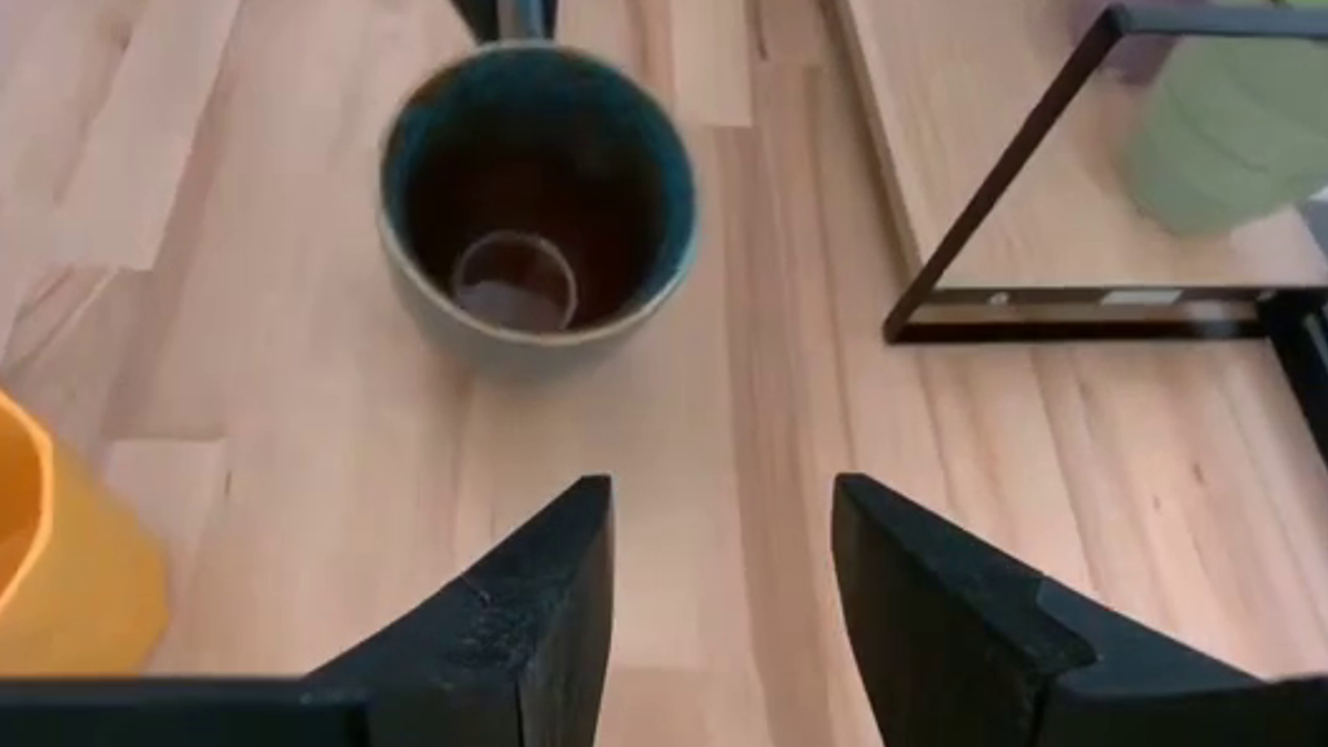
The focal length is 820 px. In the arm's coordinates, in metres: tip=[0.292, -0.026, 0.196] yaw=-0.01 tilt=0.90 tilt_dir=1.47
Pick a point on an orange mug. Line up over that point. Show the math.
Orange mug: pixel (49, 547)
Spot straight below the gripper: (620, 717)
Gap right in the picture ≈ -0.152 m
Gap up in the picture ≈ 0.024 m
Picture right, in the arm's axes = (cos(yaw), sin(yaw)) = (cos(-0.01), sin(-0.01)) = (1.000, -0.010)
Picture up, in the arm's axes = (-sin(yaw), cos(yaw)) = (0.010, 1.000)
Move = gap right × picture right + gap up × picture up = -0.152 × (1.000, -0.010) + 0.024 × (0.010, 1.000) = (-0.152, 0.026) m
Goal = tip + move = (0.292, -0.026) + (-0.152, 0.026) = (0.140, 0.000) m
Length of the move = √((-0.152)² + 0.026²) = 0.154 m
Lined up before the move (within 0.02 m)? 0.154 ≥ 0.02, so no
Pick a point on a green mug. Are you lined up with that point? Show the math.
Green mug: pixel (1268, 109)
Spot straight below the gripper: (620, 717)
Gap right in the picture ≈ 0.223 m
Gap up in the picture ≈ 0.190 m
Picture right, in the arm's axes = (cos(yaw), sin(yaw)) = (cos(-0.01), sin(-0.01)) = (1.000, -0.010)
Picture up, in the arm's axes = (-sin(yaw), cos(yaw)) = (0.010, 1.000)
Move = gap right × picture right + gap up × picture up = 0.223 × (1.000, -0.010) + 0.190 × (0.010, 1.000) = (0.225, 0.188) m
Goal = tip + move = (0.292, -0.026) + (0.225, 0.188) = (0.517, 0.162) m
Length of the move = √(0.225² + 0.188²) = 0.293 m
Lined up (within 0.02 m)? 0.293 ≥ 0.02, so no
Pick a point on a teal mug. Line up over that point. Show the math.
Teal mug: pixel (536, 220)
Spot straight below the gripper: (620, 717)
Gap right in the picture ≈ -0.041 m
Gap up in the picture ≈ 0.171 m
Picture right, in the arm's axes = (cos(yaw), sin(yaw)) = (cos(-0.01), sin(-0.01)) = (1.000, -0.010)
Picture up, in the arm's axes = (-sin(yaw), cos(yaw)) = (0.010, 1.000)
Move = gap right × picture right + gap up × picture up = -0.041 × (1.000, -0.010) + 0.171 × (0.010, 1.000) = (-0.039, 0.171) m
Goal = tip + move = (0.292, -0.026) + (-0.039, 0.171) = (0.253, 0.145) m
Length of the move = √((-0.039)² + 0.171²) = 0.175 m
Lined up before the move (within 0.02 m)? 0.175 ≥ 0.02, so no
